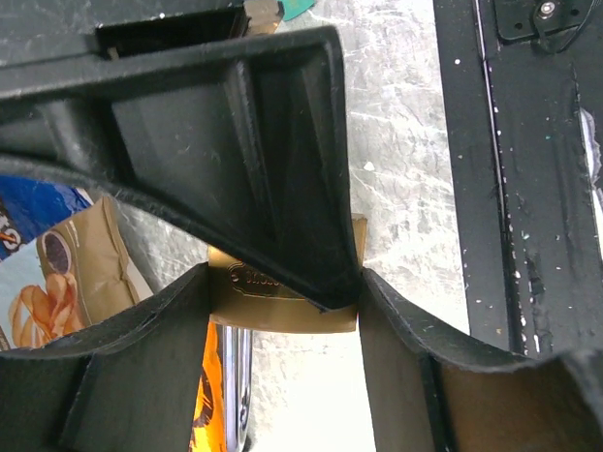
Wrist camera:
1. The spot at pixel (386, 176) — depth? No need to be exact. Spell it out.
Thirty-six centimetres
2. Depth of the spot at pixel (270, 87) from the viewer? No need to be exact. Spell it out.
Ten centimetres
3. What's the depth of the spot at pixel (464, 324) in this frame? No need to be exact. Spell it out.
Thirty-two centimetres
